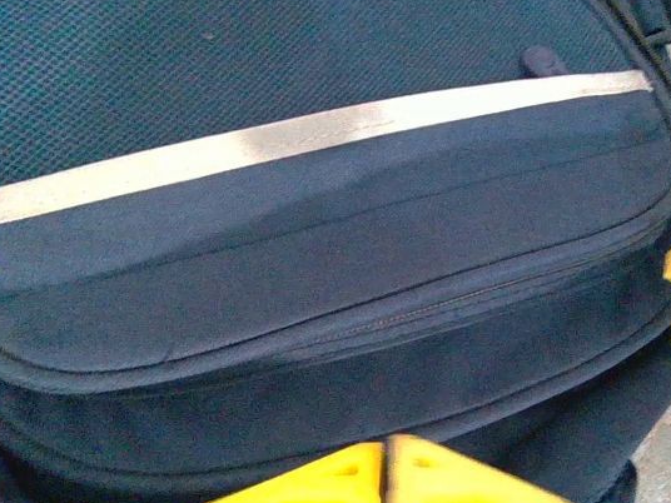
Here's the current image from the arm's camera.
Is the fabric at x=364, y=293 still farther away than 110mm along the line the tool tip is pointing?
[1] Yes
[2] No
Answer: 2
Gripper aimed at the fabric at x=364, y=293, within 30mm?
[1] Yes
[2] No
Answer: 1
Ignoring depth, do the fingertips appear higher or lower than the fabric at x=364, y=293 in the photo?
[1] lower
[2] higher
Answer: 1
